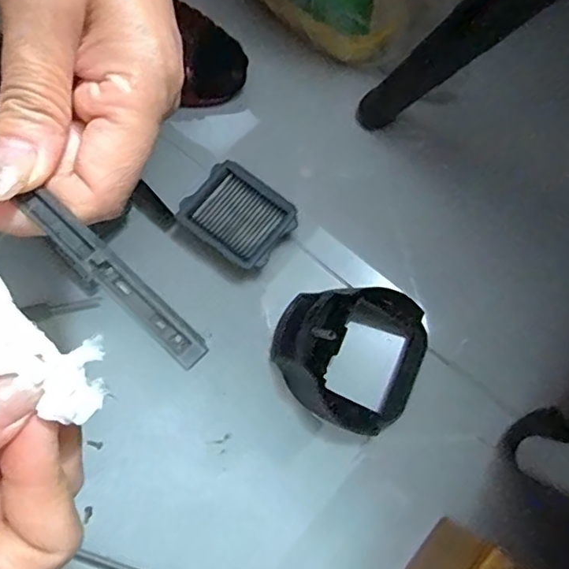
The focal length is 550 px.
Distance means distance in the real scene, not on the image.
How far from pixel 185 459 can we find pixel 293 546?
10.7 cm

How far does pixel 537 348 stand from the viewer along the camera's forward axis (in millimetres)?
611

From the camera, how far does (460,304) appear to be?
2.177 feet

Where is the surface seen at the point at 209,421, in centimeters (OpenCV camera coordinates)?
(-6.1, 11.1, 44.9)

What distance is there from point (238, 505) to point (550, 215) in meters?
0.397

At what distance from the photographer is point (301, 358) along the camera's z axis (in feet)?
1.373

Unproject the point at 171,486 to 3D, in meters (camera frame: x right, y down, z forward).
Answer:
(-0.089, 0.159, 0.436)

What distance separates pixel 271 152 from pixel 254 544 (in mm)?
480

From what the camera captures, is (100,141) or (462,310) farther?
(462,310)

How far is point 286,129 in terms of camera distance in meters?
0.703

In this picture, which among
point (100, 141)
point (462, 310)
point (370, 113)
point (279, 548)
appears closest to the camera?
point (100, 141)

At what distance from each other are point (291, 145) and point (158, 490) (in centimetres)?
45.2

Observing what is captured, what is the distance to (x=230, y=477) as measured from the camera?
1.442ft

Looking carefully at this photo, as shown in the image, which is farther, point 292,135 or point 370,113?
point 292,135

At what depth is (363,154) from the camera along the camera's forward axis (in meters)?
0.670

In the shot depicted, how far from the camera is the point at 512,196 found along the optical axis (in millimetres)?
560

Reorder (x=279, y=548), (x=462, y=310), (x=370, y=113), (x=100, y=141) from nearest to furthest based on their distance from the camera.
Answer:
(x=100, y=141) < (x=279, y=548) < (x=370, y=113) < (x=462, y=310)

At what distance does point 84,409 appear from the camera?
0.153 meters

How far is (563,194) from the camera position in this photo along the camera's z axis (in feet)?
1.685

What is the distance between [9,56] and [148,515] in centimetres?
36.5

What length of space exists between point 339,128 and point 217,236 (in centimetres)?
28.4

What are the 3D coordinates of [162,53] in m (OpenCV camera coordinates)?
(-0.037, -0.070, 0.167)

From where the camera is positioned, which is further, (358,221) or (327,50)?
(358,221)
